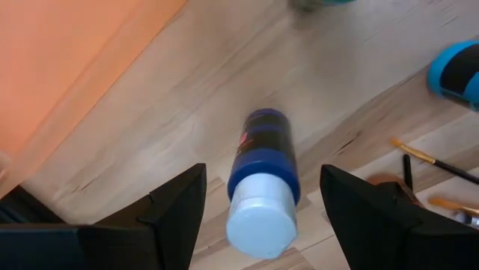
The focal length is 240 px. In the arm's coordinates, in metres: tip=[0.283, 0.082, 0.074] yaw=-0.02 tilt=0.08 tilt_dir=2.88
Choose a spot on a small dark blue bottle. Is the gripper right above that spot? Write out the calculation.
Small dark blue bottle: at (260, 180)
Going straight down, the gripper lands at: (263, 179)
Offset right in the image: about -0.001 m
Offset up in the image: about 0.006 m
Image right, in the arm's axes = (cos(yaw), sin(yaw)) = (cos(-0.02), sin(-0.02)) = (1.000, -0.020)
Image up, in the arm's axes = (-sin(yaw), cos(yaw)) = (0.020, 1.000)
Move = offset right * image right + offset up * image up = -0.001 * (1.000, -0.020) + 0.006 * (0.020, 1.000) = (-0.001, 0.006) m
New position = tip + move = (0.283, 0.082) + (-0.001, 0.006) = (0.282, 0.088) m
Length of the move = sqrt((-0.001)^2 + 0.006^2) = 0.006 m
Lined up (within 0.02 m)? 0.006 < 0.02, so yes
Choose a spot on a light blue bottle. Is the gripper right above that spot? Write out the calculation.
Light blue bottle: at (454, 71)
Going straight down, the gripper lands at: (263, 179)
Offset right in the image: about 0.103 m
Offset up in the image: about 0.044 m
Image right, in the arm's axes = (cos(yaw), sin(yaw)) = (cos(-0.02), sin(-0.02)) = (1.000, -0.020)
Image up, in the arm's axes = (-sin(yaw), cos(yaw)) = (0.020, 1.000)
Move = offset right * image right + offset up * image up = 0.103 * (1.000, -0.020) + 0.044 * (0.020, 1.000) = (0.104, 0.042) m
New position = tip + move = (0.283, 0.082) + (0.104, 0.042) = (0.387, 0.124) m
Length of the move = sqrt(0.104^2 + 0.042^2) = 0.112 m
Lined up (within 0.02 m)? 0.112 >= 0.02, so no
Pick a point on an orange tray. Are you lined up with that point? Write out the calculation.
Orange tray: at (68, 61)
Going straight down, the gripper lands at: (263, 179)
Offset right in the image: about -0.140 m
Offset up in the image: about 0.050 m
Image right, in the arm's axes = (cos(yaw), sin(yaw)) = (cos(-0.02), sin(-0.02)) = (1.000, -0.020)
Image up, in the arm's axes = (-sin(yaw), cos(yaw)) = (0.020, 1.000)
Move = offset right * image right + offset up * image up = -0.140 * (1.000, -0.020) + 0.050 * (0.020, 1.000) = (-0.139, 0.053) m
New position = tip + move = (0.283, 0.082) + (-0.139, 0.053) = (0.144, 0.135) m
Length of the move = sqrt((-0.139)^2 + 0.053^2) = 0.149 m
Lined up (within 0.02 m)? 0.149 >= 0.02, so no
